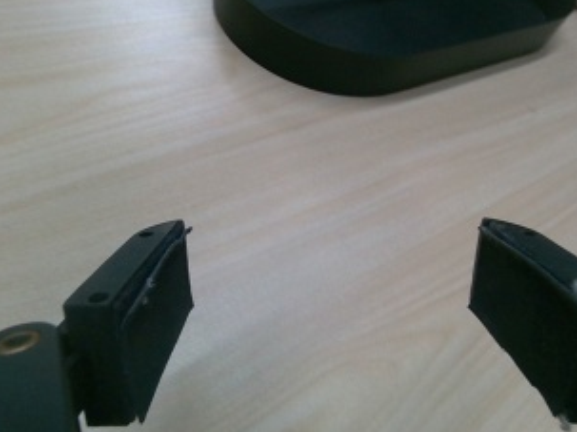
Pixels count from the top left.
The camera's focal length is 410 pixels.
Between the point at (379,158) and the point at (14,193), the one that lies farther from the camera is the point at (379,158).
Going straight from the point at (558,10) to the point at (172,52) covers 309 millimeters.
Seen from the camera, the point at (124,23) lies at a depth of 226 millimeters.
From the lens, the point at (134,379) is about 69 millimeters away.
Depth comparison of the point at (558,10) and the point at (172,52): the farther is the point at (558,10).
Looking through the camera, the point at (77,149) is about 178 millimeters away.
